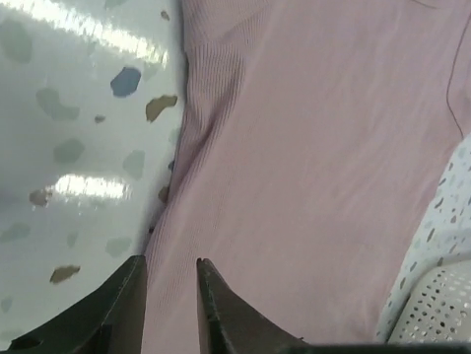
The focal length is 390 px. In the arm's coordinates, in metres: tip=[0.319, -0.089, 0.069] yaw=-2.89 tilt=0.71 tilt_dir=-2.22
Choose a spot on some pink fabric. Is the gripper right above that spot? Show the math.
Pink fabric: pixel (333, 83)
Spot straight below the gripper: (106, 207)
Offset right in the picture ≈ 0.168 m
Offset up in the picture ≈ 0.050 m
Picture right, in the arm's axes = (cos(yaw), sin(yaw)) = (cos(-2.89), sin(-2.89)) = (-0.969, -0.249)
Picture up, in the arm's axes = (-sin(yaw), cos(yaw)) = (0.249, -0.969)
Move = offset right × picture right + offset up × picture up = 0.168 × (-0.969, -0.249) + 0.050 × (0.249, -0.969) = (-0.150, -0.090) m
Goal = tip + move = (0.319, -0.089) + (-0.150, -0.090) = (0.169, -0.179) m
Length of the move = √((-0.150)² + (-0.090)²) = 0.175 m
Lined up (within 0.02 m)? 0.175 ≥ 0.02, so no
